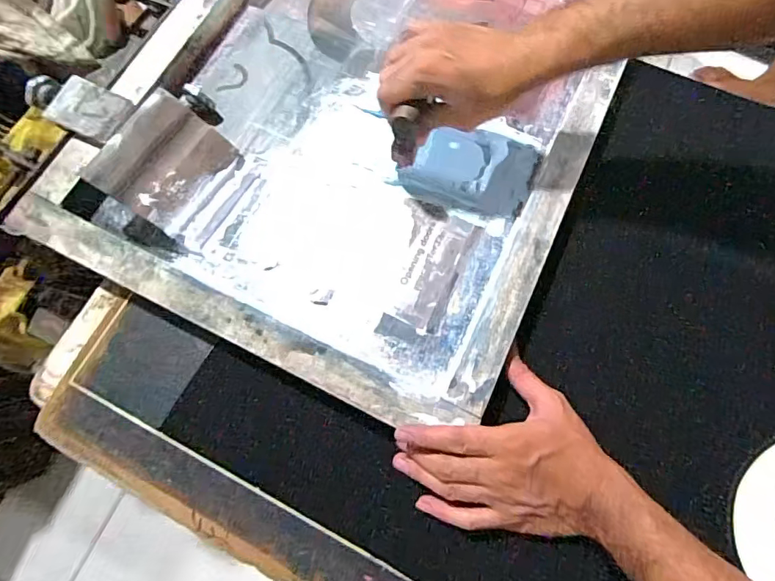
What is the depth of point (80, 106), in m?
0.465
